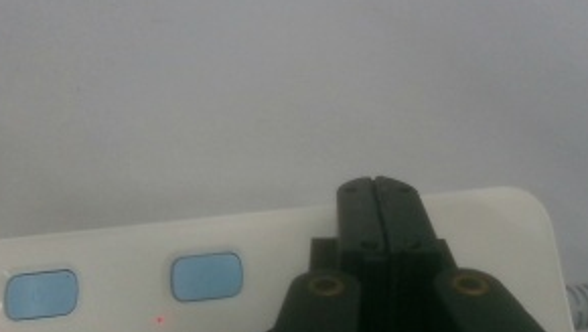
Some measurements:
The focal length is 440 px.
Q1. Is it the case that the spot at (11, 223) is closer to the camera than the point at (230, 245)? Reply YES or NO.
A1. NO

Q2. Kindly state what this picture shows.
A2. The picture shows a closed black gripper above a white, round-cornered object with blue button-like shapes on its surface.

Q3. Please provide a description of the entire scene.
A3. A dark gripper with its two fingers closed together is positioned over a white object with rounded corners. The object bears blue rounded-rectangular shapes and a small red spot, and it rests against a plain greyish background.

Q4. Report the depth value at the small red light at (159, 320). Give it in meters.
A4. Roughly 0.112 meters from the viewpoint.

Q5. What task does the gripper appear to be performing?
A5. The gripper appears to be reaching over or towards the white object, although the exact task is unclear.

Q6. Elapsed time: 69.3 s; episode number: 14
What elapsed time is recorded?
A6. 69.3 s

